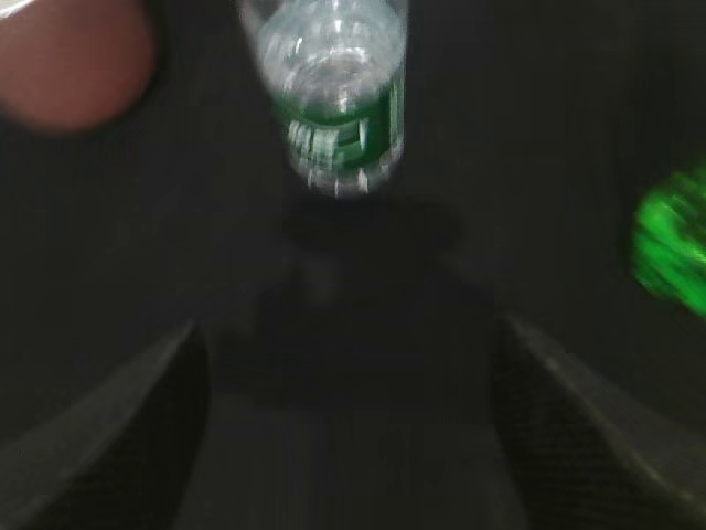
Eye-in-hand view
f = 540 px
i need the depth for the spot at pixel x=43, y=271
0.233 m

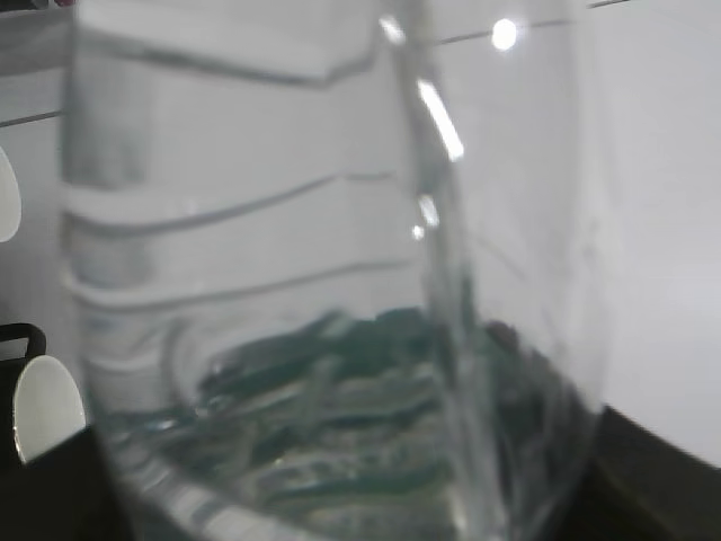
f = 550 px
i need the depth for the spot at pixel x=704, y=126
0.456 m

